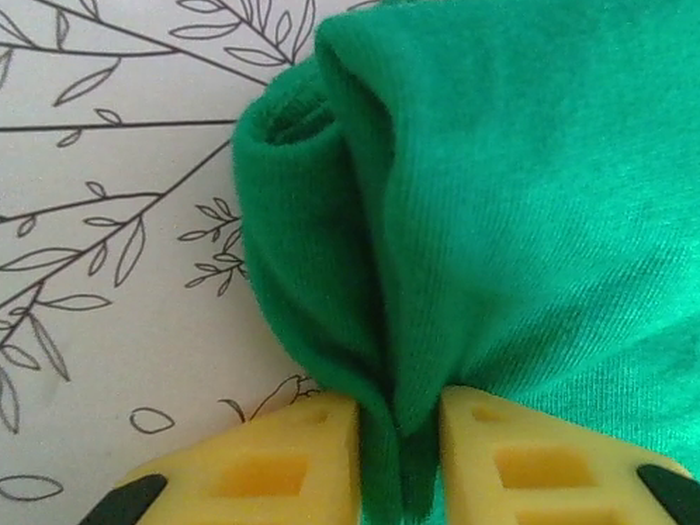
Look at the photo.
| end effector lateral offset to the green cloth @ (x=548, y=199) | right by 0.023m |
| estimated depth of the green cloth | 0.084m |
